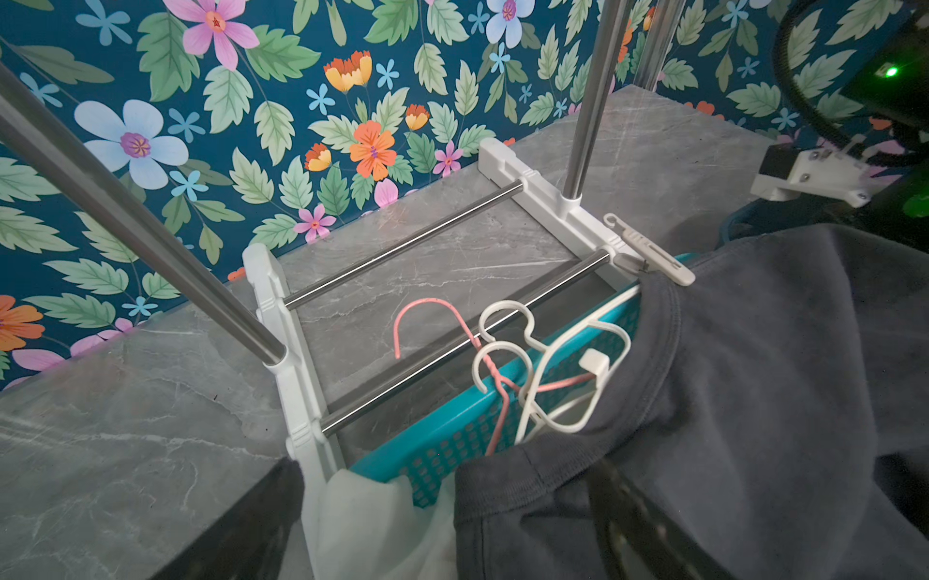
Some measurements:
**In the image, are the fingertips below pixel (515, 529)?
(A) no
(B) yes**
(A) no

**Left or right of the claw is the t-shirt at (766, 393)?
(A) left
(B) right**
(B) right

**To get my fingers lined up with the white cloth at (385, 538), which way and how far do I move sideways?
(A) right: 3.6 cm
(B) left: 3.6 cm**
(B) left: 3.6 cm

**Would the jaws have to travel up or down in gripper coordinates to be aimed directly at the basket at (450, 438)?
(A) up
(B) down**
(B) down

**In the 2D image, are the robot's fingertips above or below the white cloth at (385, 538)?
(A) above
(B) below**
(A) above

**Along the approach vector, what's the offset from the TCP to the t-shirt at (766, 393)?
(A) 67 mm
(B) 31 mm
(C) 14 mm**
(A) 67 mm

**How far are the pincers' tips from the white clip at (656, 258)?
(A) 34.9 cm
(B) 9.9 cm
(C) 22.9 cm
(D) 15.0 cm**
(C) 22.9 cm

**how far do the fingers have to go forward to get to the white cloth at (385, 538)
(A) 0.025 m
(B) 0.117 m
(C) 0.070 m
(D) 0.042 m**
(D) 0.042 m

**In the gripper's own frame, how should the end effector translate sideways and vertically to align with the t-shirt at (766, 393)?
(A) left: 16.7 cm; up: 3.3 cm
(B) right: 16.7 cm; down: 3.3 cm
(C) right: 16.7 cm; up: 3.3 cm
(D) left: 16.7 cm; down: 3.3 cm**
(B) right: 16.7 cm; down: 3.3 cm

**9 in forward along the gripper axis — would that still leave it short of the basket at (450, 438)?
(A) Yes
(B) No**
(B) No

